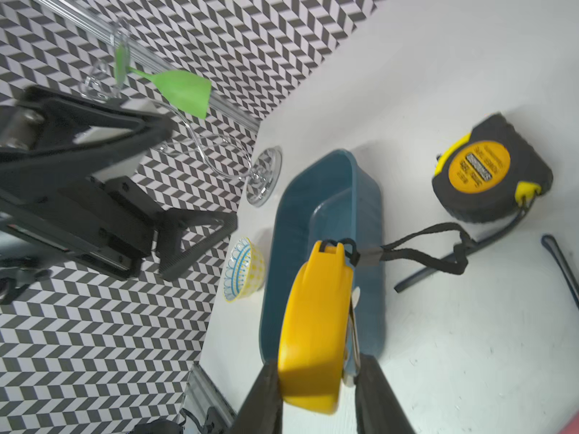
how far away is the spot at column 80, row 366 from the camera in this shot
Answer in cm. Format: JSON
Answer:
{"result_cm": 54.3}
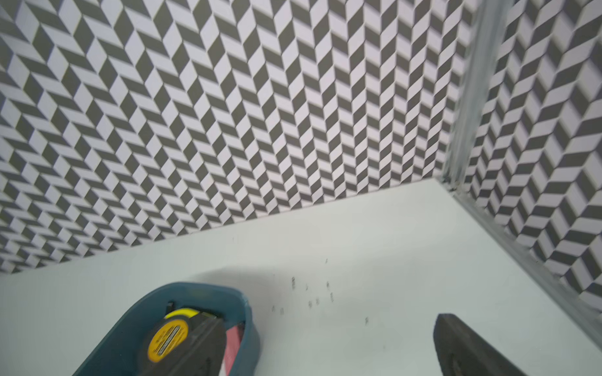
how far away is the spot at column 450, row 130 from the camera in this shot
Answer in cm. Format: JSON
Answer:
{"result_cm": 43.9}
